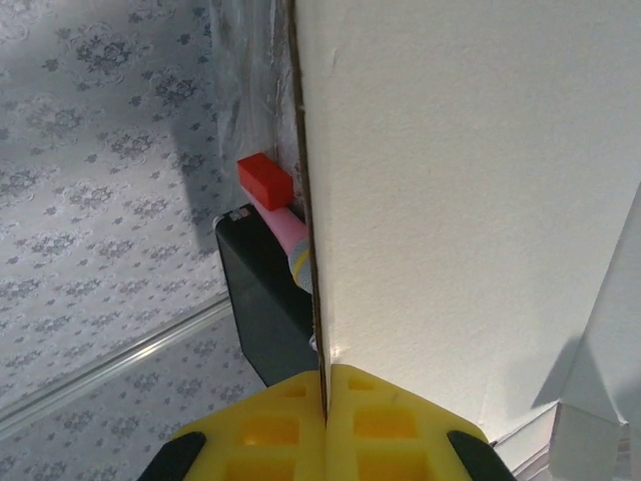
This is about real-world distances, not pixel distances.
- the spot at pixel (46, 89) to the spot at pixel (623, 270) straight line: 469 millimeters
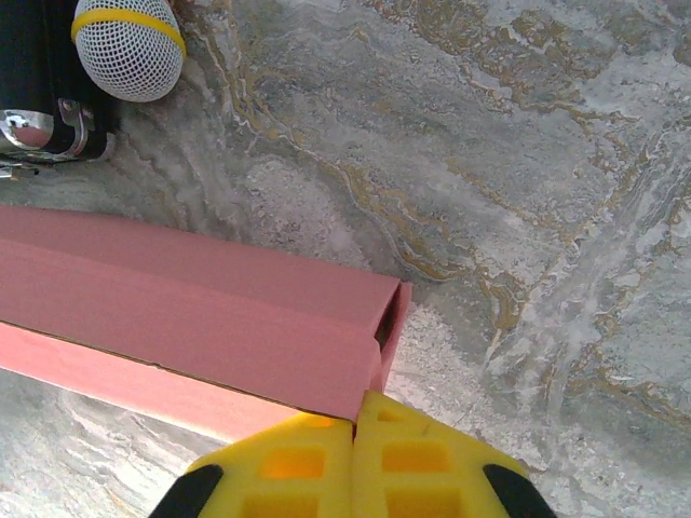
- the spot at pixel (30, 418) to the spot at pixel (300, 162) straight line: 251 millimeters
